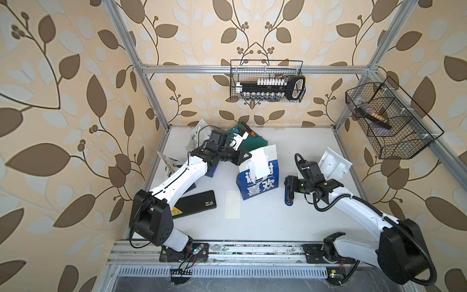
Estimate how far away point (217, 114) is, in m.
1.187
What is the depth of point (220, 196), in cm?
91.9
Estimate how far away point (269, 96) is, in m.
0.893
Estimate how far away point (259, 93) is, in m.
0.869
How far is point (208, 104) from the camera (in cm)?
112.5
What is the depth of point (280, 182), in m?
0.937
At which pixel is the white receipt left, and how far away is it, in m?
(231, 209), 0.881 m
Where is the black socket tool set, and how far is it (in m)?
(290, 88), 0.853 m
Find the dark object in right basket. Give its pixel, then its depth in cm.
(368, 116), 75.9 cm
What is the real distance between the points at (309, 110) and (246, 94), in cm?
50.0
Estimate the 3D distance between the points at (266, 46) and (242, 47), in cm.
11.7
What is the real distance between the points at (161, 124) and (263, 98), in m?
0.736
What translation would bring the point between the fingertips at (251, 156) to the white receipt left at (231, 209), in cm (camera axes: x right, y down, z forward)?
-9.3, 26.9, 8.6
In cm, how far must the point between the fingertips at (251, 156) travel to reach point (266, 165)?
8.7
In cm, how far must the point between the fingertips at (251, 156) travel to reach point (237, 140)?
11.5
